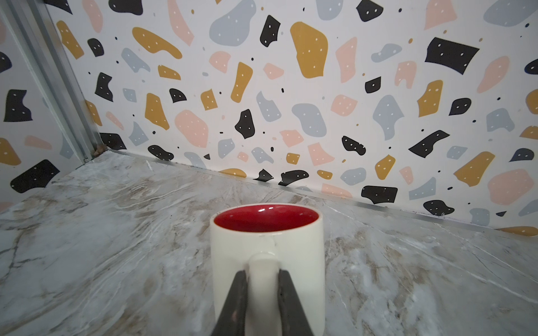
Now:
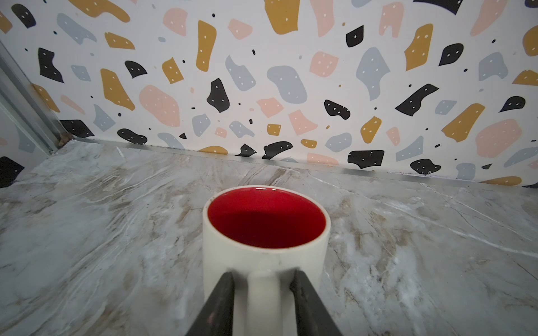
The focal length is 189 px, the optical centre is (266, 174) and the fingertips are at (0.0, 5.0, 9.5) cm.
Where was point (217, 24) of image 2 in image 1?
[254, 66]
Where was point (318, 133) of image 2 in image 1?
[334, 166]
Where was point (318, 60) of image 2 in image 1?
[339, 101]
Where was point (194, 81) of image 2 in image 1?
[226, 110]
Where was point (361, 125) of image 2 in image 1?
[375, 162]
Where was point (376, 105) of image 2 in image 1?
[390, 145]
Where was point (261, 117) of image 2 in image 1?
[282, 146]
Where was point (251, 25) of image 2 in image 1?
[283, 69]
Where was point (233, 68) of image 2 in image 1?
[263, 102]
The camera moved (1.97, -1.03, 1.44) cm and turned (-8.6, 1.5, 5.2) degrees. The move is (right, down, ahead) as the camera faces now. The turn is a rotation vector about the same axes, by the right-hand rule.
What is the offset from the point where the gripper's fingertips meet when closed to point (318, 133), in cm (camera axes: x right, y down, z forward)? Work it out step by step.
Match in image 1: (334, 166)
Lens distortion: small
Corrected for the turn = (334, 166) rotated by (8.6, -1.5, -5.2) degrees = (327, 131)
Disparity in x = 327 - 318 = 9 px, too small to triangulate
Estimated depth ~ 29.5 cm
Right of the camera ~ 8.3 cm
Down from the camera ~ -6.0 cm
From the fingertips = (right, down, depth) - fingertips = (8.3, -6.0, 29.5) - (0.0, 5.0, 9.5) = (8.3, -11.0, 20.0) cm
Between the fingers? no
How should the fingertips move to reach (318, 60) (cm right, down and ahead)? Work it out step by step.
Match in image 1: (339, 101)
Lens distortion: small
Corrected for the turn = (339, 101) rotated by (8.6, -1.5, -5.2) degrees = (330, 60)
Disparity in x = 330 - 318 = 12 px
Pixels from centre = 330 - 266 = 64 px
Depth = (focal length * move right - pixels from centre * move ahead) / disparity = (189 * 1.97 - 64 * 1.44) / 12 = (372.33 - 92.16) / 12 = 280.17 / 12 = 23.3 cm
Right of the camera ~ 6.5 cm
Down from the camera ~ -13.2 cm
From the fingertips = (right, down, depth) - fingertips = (6.5, -13.2, 23.3) - (0.0, 5.0, 9.5) = (6.5, -18.2, 13.8) cm
Between the fingers? no
